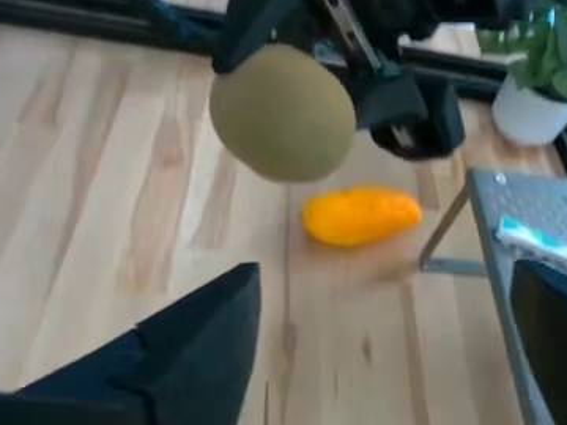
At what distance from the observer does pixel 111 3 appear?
0.651 meters

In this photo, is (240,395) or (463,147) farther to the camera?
(463,147)

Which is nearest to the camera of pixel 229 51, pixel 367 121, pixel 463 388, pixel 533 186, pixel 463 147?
pixel 229 51

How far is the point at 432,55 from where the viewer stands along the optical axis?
686 mm

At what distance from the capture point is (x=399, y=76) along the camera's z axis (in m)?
0.249

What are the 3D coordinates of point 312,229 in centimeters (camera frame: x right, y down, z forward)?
(2.8, 1.5, 47.3)

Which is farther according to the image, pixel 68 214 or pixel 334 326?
pixel 68 214

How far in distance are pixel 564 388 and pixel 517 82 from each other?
0.518 meters

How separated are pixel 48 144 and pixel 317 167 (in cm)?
41.6

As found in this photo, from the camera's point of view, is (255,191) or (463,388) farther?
(255,191)

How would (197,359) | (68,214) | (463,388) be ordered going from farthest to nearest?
(68,214)
(463,388)
(197,359)

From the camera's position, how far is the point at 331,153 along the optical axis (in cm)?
18.8

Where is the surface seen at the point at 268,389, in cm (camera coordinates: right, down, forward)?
(-1.0, 13.7, 40.6)

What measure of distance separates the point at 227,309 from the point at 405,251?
0.439m

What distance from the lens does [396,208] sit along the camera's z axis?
0.479 metres

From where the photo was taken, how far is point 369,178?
0.558 m

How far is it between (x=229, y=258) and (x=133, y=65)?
0.286m

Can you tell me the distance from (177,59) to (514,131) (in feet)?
1.393

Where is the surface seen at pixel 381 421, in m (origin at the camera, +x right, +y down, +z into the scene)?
(0.078, 0.164, 0.399)

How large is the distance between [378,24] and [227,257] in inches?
11.01

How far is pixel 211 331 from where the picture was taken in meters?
0.079

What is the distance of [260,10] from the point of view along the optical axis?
20.3 cm

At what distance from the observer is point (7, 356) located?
401 mm
